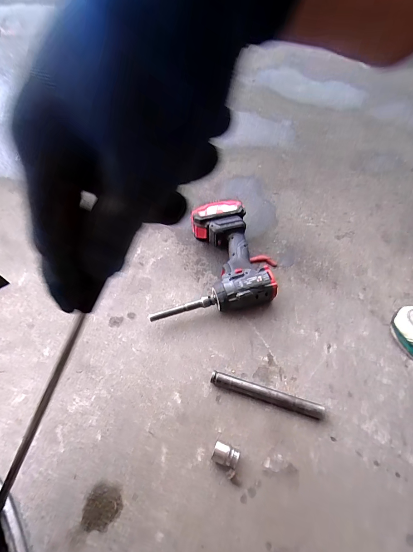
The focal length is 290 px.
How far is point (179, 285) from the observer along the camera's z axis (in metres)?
0.598

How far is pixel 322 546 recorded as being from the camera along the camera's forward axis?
1.225ft

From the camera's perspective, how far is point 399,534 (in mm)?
377

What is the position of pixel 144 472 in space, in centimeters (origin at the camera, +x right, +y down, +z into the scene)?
(-9.2, 29.0, 42.2)

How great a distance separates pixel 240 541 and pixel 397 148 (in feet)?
3.039

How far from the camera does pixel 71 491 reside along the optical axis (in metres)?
0.408

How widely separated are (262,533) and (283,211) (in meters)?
0.607

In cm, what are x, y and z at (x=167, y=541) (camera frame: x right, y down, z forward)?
(-5.1, 35.1, 37.8)

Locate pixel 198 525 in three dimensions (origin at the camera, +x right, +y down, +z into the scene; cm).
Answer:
(-1.1, 33.9, 38.8)

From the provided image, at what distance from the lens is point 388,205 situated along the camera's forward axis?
700 millimetres

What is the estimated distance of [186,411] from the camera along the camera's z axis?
1.541 ft

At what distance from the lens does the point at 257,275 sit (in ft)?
1.765

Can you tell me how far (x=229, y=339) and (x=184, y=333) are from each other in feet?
0.280

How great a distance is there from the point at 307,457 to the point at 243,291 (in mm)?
274

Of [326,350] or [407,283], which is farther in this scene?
[407,283]

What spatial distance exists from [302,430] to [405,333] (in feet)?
0.808

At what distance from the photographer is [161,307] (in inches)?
22.57

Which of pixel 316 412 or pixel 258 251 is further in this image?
pixel 258 251

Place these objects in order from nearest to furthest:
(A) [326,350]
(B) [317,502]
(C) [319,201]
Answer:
(B) [317,502] → (A) [326,350] → (C) [319,201]

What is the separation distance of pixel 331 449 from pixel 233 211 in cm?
45.9

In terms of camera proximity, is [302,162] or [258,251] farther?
[302,162]

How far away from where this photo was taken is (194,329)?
54.5 centimetres

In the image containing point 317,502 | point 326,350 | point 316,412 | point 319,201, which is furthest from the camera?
point 319,201
